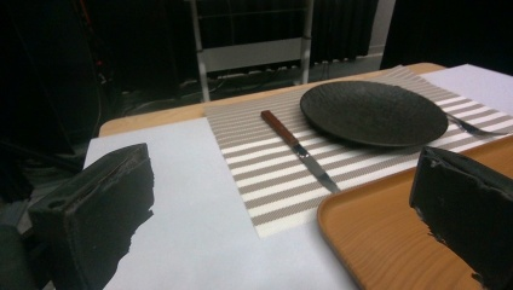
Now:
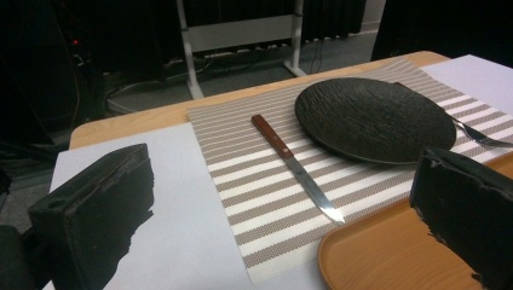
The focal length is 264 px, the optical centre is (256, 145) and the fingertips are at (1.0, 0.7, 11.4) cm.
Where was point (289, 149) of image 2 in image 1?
[295, 137]
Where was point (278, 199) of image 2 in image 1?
[284, 175]
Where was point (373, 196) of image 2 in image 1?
[371, 174]
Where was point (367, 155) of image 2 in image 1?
[366, 139]
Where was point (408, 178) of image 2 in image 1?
[404, 160]
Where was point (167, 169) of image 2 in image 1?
[185, 152]
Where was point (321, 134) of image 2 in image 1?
[324, 124]
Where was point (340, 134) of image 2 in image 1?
[342, 125]
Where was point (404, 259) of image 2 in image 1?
[397, 220]
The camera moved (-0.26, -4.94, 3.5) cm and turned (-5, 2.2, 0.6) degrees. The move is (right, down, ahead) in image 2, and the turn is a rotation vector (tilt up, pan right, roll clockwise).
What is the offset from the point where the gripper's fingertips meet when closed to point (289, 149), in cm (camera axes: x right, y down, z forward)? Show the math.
In image 1: (295, 137)
Lens distortion: small
Corrected for the turn = (295, 137) rotated by (5, -2.2, -0.6) degrees = (285, 114)
Shift in y = 114 - 149 = -35 px
Pixels from centre = 114 - 145 = -31 px
Depth = (focal length * move down - pixels from centre * move ahead) / shift = (264 * (-4.94) - (-31) * 3.5) / (-35) = (-1304.16 - (-108.5)) / (-35) = -1195.66 / (-35) = 34.2 cm
Right of the camera = (x - centre x) * depth / focal length = (289 - 256) * 34.2 / 264 = 4.3 cm
Down from the camera = (y - centre y) * depth / focal length = (149 - 145) * 34.2 / 264 = 0.5 cm
Offset = (right, down, depth) - fingertips = (4.3, 0.5, 34.2) - (1.0, 0.7, 11.4) = (3.3, -0.2, 22.8) cm
Between the fingers? no
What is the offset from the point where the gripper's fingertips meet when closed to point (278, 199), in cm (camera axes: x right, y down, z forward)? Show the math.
In image 1: (284, 175)
Lens distortion: small
Corrected for the turn = (284, 175) rotated by (5, -2.2, -0.6) degrees = (274, 152)
Shift in y = 152 - 199 = -47 px
Pixels from centre = 152 - 145 = 7 px
Depth = (focal length * move down - pixels from centre * move ahead) / shift = (264 * (-4.94) - 7 * 3.5) / (-47) = (-1304.16 - 24.5) / (-47) = -1328.66 / (-47) = 28.3 cm
Right of the camera = (x - centre x) * depth / focal length = (278 - 256) * 28.3 / 264 = 2.4 cm
Down from the camera = (y - centre y) * depth / focal length = (199 - 145) * 28.3 / 264 = 5.8 cm
Offset = (right, down, depth) - fingertips = (2.4, 5.8, 28.3) - (1.0, 0.7, 11.4) = (1.4, 5.1, 16.9) cm
Between the fingers? no
